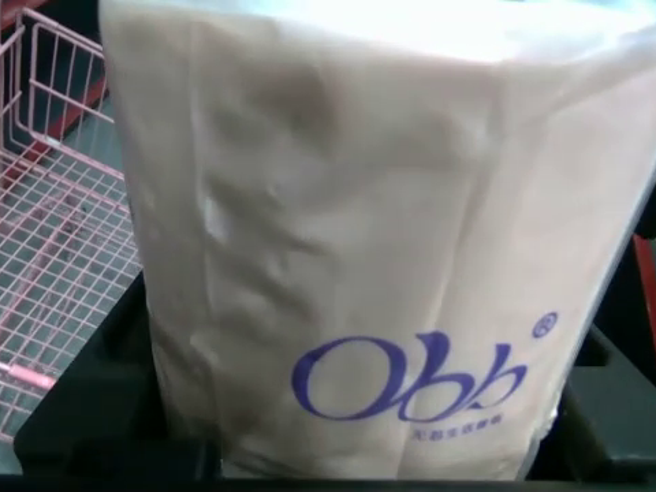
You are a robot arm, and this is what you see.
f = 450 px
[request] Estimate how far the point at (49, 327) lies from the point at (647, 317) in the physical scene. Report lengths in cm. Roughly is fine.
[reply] Around 152 centimeters
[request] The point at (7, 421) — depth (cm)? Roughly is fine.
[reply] Around 93 centimeters
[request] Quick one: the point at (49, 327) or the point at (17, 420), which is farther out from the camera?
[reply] The point at (49, 327)
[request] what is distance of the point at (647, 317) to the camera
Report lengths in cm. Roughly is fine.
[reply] Around 121 centimeters
